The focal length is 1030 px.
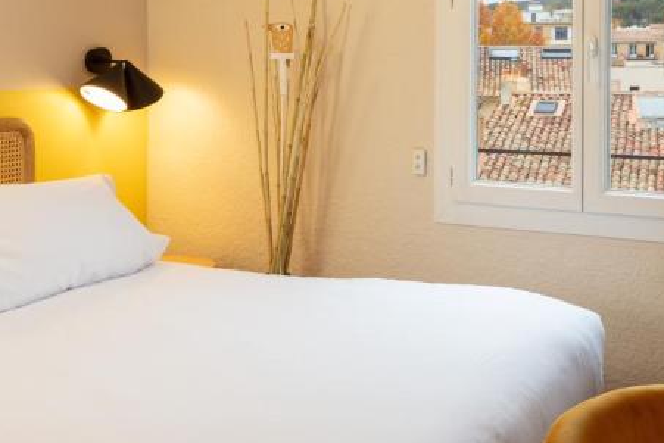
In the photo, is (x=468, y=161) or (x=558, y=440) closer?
(x=558, y=440)

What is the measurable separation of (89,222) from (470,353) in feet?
4.79

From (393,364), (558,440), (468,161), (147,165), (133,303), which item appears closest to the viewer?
(558,440)

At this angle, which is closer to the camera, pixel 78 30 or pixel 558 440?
pixel 558 440

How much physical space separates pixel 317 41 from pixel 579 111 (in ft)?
3.54

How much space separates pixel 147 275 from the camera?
3437mm

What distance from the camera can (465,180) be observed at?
11.8 feet

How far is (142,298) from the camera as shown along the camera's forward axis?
311 cm

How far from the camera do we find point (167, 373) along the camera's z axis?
2401 millimetres

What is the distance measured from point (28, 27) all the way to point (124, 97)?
1.33ft

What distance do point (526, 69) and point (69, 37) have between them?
5.63ft

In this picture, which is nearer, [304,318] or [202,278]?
[304,318]

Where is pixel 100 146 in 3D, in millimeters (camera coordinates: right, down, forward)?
(-891, -296, 4123)

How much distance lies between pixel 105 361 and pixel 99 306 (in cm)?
53

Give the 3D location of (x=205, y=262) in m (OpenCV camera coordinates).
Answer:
(-0.48, 0.16, 4.08)

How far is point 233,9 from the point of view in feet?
13.4

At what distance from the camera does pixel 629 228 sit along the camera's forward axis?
3.28 metres

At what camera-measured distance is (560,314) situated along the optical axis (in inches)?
112

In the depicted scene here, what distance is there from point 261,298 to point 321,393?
2.89 feet

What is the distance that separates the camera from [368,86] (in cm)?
379

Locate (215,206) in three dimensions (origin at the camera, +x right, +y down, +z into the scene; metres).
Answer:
(-0.46, -0.06, 4.22)

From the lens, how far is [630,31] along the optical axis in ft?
10.6

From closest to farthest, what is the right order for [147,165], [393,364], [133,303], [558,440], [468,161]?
[558,440] < [393,364] < [133,303] < [468,161] < [147,165]
